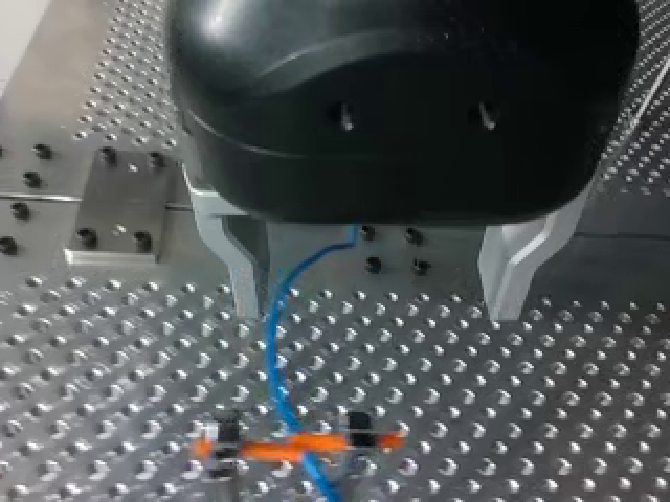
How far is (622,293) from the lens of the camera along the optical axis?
0.417 meters

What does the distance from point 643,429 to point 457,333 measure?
11.0 centimetres

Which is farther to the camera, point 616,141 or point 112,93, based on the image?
point 616,141

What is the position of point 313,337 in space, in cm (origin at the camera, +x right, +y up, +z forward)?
(-1.2, -4.9, 35.3)

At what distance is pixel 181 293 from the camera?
14.00 inches

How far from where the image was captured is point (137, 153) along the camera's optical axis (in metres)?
0.432

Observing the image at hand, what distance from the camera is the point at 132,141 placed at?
0.449 meters

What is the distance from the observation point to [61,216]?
15.13 inches

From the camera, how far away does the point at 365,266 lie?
0.395m

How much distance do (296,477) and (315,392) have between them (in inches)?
1.93

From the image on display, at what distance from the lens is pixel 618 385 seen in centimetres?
36.0

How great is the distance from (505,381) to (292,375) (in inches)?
4.63

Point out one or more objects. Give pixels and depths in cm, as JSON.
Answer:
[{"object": "orange clip", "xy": [294, 446], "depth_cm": 12.1}]

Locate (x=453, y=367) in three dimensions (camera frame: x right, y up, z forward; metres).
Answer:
(0.066, -0.065, 0.352)

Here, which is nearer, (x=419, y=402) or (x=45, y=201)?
(x=419, y=402)

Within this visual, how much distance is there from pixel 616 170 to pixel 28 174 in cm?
44.2

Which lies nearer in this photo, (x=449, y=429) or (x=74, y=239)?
(x=449, y=429)

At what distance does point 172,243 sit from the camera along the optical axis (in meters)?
0.383
